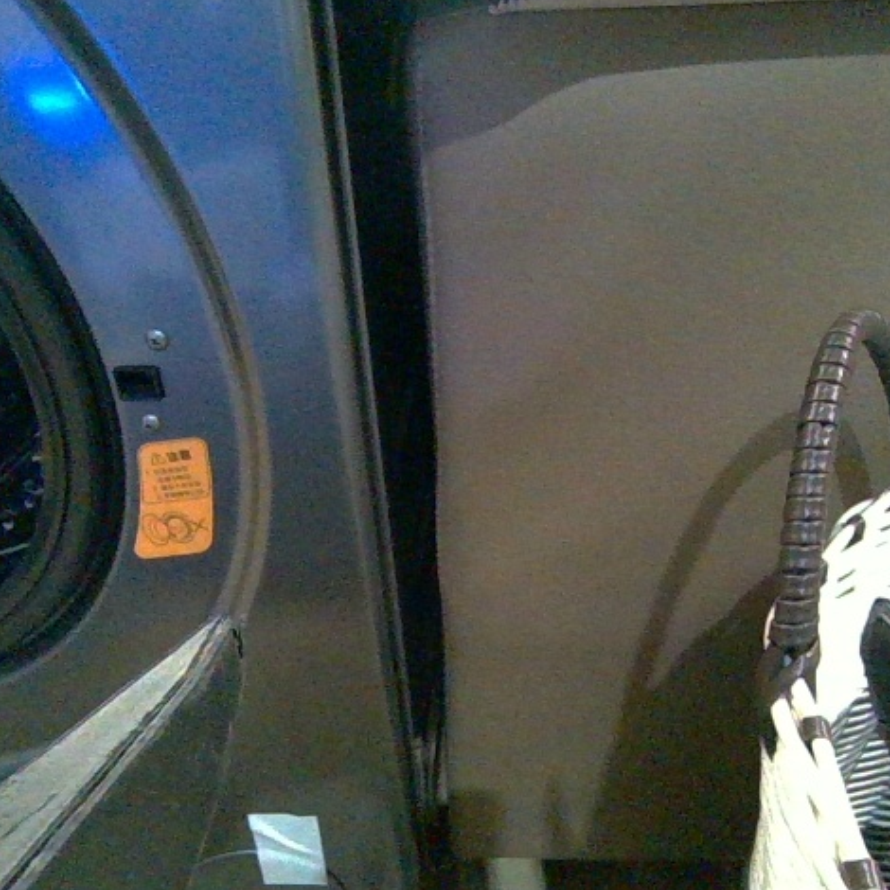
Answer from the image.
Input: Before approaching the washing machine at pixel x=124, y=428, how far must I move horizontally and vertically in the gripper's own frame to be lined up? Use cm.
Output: The gripper should go 15.3 cm to the left and 7.6 cm down.
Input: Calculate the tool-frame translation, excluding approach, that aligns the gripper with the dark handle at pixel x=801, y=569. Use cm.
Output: To line the gripper up with the dark handle at pixel x=801, y=569 in its own frame, it should move 7.9 cm to the right and 5.6 cm down.
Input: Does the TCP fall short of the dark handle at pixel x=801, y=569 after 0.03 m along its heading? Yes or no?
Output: Yes.
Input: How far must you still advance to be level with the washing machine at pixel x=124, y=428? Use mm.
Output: 198 mm in the pointing direction.
